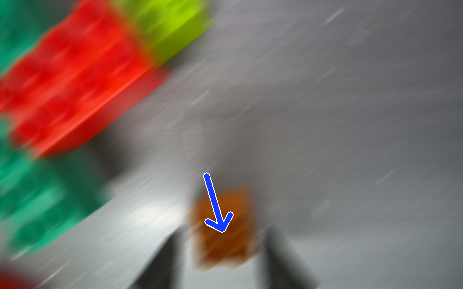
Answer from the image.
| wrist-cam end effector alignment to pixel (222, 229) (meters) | 0.001 left and 0.012 up |
